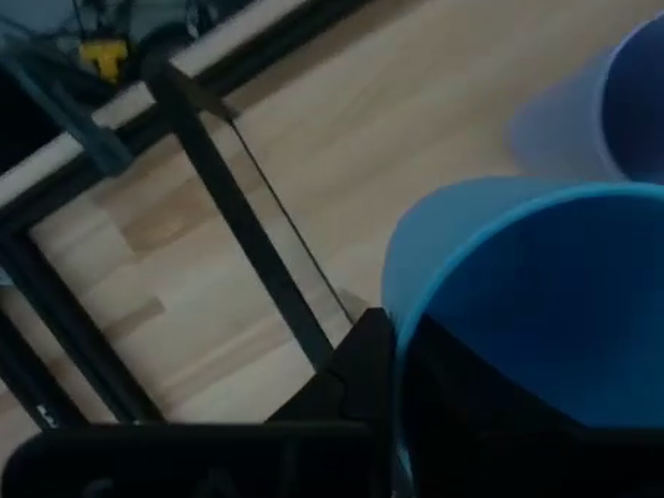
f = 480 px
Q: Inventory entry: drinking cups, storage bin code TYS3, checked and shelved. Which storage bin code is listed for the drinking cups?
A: TYS3
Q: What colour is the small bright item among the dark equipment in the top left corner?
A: Yellow
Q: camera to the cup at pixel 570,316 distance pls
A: 14.2 centimetres from the camera.
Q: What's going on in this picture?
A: A robot's wrist or gripper camera looks down over a wooden surface, with a cup held close to the dark gripper, another cup nearby and some dark bars and equipment to the left.
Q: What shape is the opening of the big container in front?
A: Round
